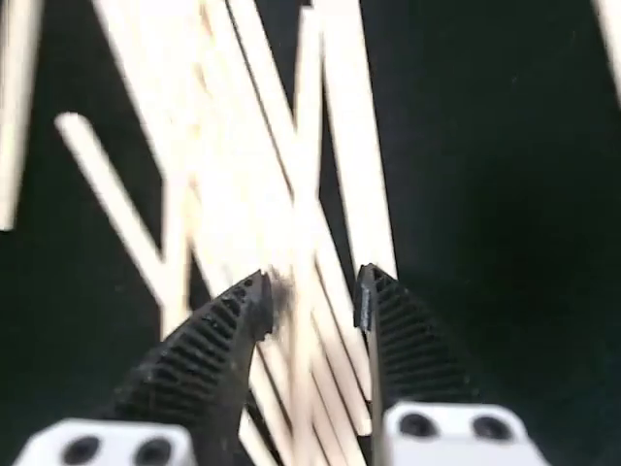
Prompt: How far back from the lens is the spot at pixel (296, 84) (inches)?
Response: About 4.5in.

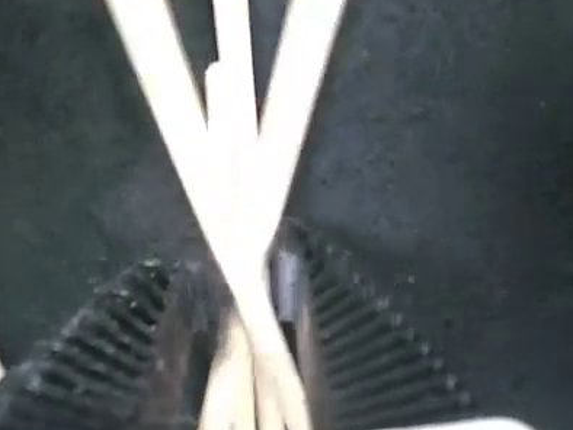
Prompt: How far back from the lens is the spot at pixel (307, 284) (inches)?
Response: About 4.4in.

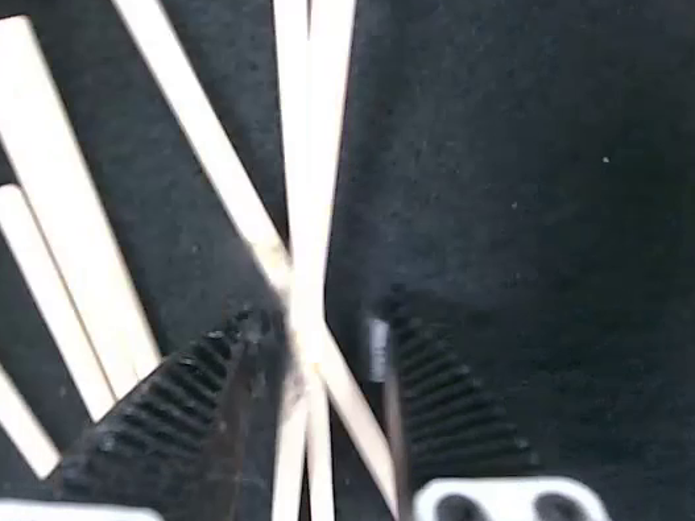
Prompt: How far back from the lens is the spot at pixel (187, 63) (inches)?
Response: About 4.2in.

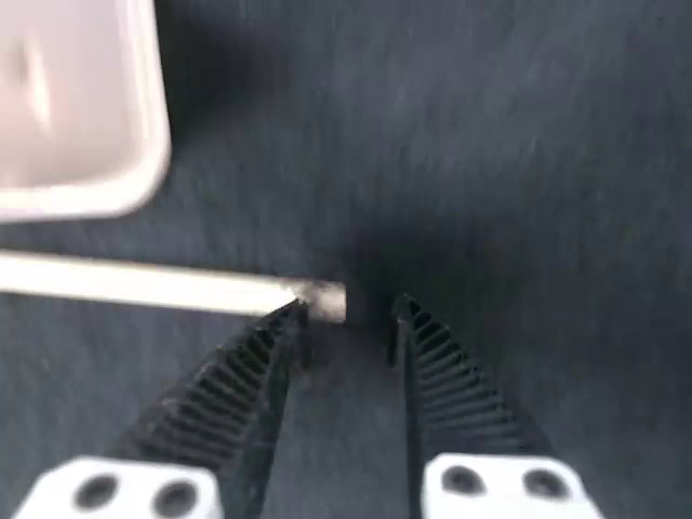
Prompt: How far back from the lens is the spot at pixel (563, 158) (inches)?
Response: About 4.5in.

